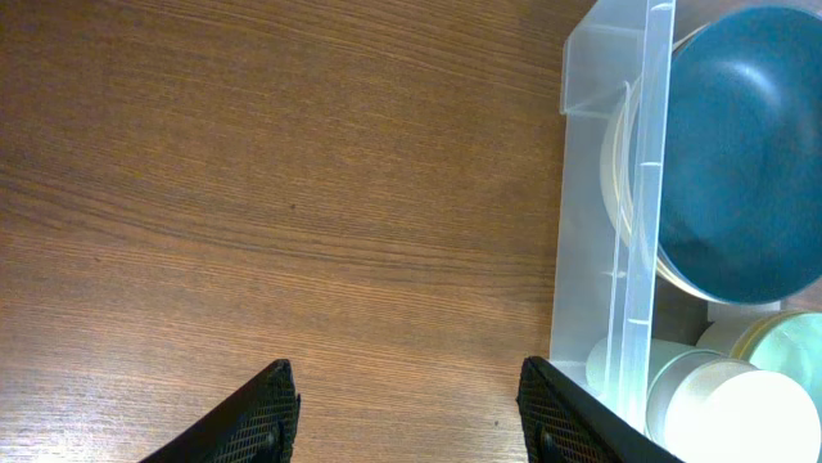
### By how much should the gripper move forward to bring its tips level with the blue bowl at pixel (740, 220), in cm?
24.0

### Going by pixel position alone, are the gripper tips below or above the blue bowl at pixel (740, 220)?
below

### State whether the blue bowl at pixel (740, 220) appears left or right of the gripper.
right

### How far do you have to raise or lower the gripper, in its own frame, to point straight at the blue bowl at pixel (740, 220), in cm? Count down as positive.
6.9

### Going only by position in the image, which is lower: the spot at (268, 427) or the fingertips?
the spot at (268, 427)

